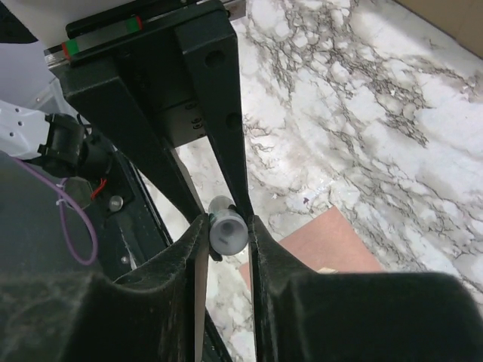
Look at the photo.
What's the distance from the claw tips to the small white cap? Approximately 0.6cm.
